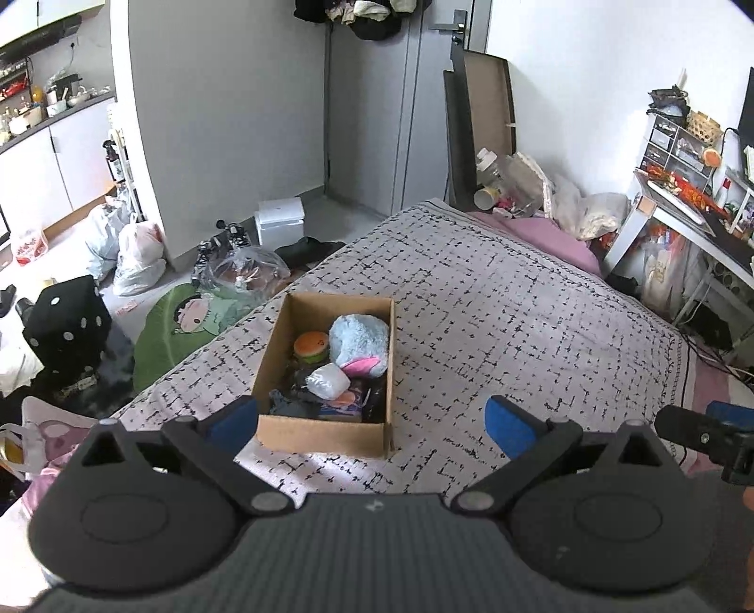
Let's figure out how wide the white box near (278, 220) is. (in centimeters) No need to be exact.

19 cm.

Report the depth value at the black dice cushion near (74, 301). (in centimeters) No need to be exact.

86 cm.

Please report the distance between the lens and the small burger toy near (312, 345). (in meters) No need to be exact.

0.48 m.

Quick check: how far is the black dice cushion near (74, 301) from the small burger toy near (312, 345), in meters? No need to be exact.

0.99 m.

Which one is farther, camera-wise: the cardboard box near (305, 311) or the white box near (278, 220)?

The white box.

